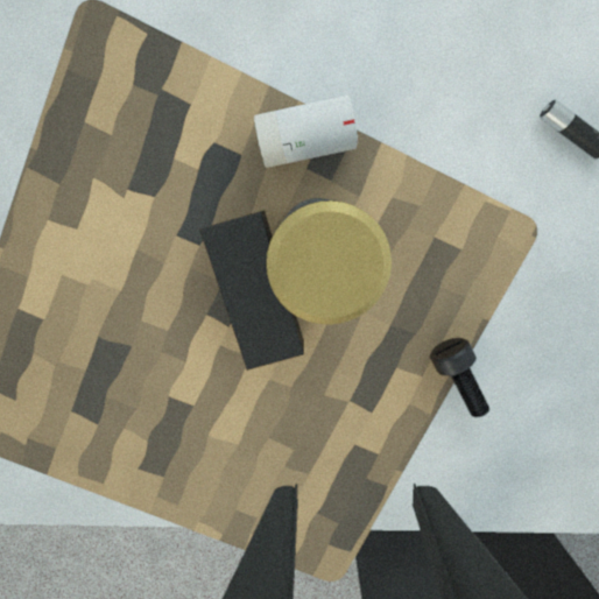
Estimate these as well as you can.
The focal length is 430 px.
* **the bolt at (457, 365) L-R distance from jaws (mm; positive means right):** 90
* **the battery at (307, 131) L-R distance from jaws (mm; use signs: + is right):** -15
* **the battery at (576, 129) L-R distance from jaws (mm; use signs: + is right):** 164
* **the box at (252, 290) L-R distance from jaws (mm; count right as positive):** -51
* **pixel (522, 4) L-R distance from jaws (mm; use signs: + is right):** 127
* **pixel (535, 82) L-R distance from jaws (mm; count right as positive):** 140
